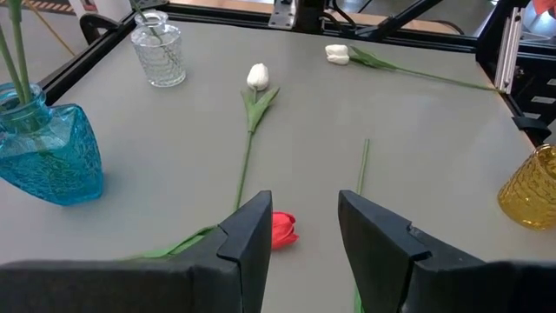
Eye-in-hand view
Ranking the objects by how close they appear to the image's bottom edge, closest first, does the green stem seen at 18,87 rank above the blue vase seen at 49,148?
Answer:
no
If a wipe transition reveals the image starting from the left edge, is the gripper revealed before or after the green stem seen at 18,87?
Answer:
after
